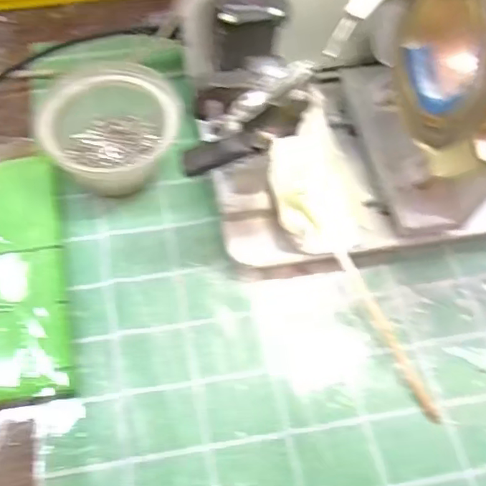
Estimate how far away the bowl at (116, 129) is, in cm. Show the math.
Edge pixels: (32, 129), (180, 129)
Physical size ≈ 11.0 cm
Size in the image = 180 − 32 = 148 px
Focal length ≈ 540 px
Depth = focal length × physical size / size in the image = 540 × 11.0 / 148 = 40.1 cm
